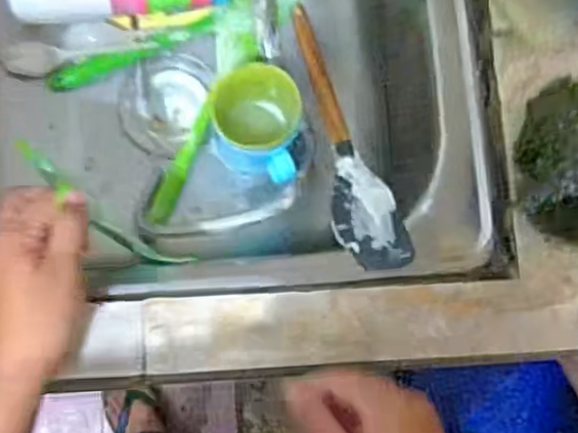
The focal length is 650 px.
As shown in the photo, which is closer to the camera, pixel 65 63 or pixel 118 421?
pixel 65 63

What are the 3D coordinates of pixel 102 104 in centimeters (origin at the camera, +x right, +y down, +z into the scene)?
(-19.3, -11.6, 65.5)

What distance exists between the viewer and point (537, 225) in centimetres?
53.1

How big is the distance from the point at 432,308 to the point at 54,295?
28.3cm

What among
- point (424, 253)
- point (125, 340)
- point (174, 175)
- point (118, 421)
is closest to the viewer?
point (125, 340)

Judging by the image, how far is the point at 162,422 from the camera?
1.19 meters

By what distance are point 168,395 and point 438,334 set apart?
0.80 meters

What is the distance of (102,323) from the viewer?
456 mm

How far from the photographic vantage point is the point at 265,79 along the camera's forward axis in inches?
23.14

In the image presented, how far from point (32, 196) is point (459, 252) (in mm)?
329

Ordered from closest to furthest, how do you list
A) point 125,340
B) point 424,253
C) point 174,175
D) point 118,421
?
point 125,340 → point 424,253 → point 174,175 → point 118,421

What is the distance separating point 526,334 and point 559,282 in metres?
0.05

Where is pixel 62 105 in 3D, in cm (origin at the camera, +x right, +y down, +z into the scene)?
(-23.2, -11.3, 64.0)

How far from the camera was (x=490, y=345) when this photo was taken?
0.53 metres

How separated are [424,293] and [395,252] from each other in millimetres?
38

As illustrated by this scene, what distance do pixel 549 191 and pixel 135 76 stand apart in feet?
1.30

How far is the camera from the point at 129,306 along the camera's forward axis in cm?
46.4

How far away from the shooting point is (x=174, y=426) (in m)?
1.20

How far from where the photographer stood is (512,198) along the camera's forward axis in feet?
1.79

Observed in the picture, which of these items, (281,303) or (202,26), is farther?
(202,26)

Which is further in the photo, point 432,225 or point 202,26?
point 202,26

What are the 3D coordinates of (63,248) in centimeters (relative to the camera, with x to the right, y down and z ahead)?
(-13.7, 1.9, 37.6)

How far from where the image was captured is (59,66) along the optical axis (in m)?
0.64
